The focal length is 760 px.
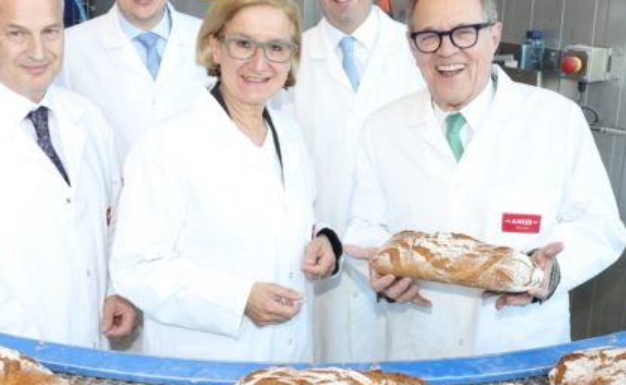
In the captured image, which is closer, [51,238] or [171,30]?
[51,238]

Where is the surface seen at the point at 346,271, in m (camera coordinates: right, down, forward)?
(0.10, 0.23, 2.22)

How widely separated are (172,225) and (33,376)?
0.66m

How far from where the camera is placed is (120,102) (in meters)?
2.28

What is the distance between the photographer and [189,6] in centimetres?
390

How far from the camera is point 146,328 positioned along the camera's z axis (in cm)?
183

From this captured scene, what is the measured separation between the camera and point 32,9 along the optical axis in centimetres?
161

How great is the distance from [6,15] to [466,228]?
112 cm

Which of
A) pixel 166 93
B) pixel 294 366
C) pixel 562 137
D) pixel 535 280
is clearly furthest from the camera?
pixel 166 93

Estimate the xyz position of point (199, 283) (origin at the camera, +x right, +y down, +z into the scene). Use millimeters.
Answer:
(-240, 193, 1614)

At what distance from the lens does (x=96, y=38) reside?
2318 millimetres

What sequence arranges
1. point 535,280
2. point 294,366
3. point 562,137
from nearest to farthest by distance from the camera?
point 294,366 < point 535,280 < point 562,137

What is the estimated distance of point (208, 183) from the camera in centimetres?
166

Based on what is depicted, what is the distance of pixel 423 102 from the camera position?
184cm

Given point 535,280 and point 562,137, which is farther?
point 562,137

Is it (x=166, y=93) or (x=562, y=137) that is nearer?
(x=562, y=137)

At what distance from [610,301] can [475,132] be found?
1.31m

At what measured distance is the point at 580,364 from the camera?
1112 millimetres

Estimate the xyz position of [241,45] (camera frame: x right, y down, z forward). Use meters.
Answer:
(-0.16, -0.32, 1.65)

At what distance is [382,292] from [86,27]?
52.8 inches

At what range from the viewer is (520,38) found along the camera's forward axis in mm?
2743

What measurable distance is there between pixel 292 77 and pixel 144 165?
1.35 ft

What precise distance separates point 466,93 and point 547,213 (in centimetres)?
32
